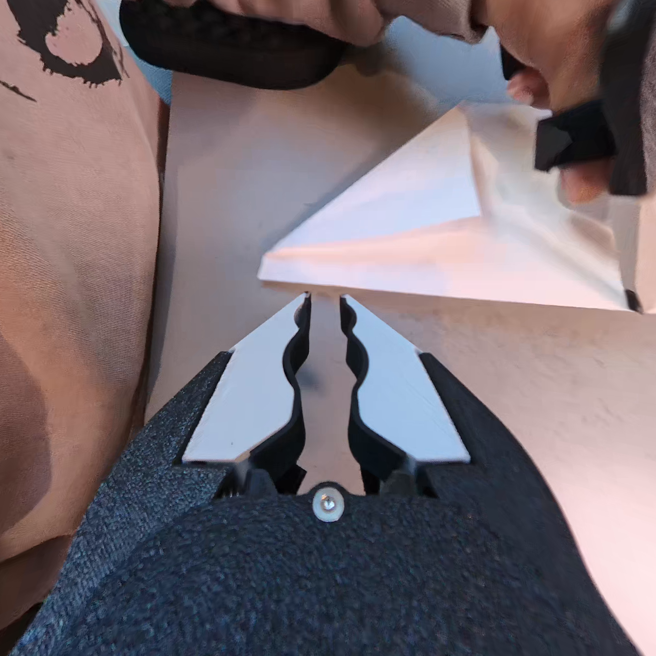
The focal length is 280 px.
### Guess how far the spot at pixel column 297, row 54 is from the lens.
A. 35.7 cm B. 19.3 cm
B

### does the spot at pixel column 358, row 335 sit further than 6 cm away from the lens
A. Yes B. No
A

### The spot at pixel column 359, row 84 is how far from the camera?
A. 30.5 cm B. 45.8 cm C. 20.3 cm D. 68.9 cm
C

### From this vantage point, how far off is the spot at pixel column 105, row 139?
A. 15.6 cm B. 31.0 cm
A

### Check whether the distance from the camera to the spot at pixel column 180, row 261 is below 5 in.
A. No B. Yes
A

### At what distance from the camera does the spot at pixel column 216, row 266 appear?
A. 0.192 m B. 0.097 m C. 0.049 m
A

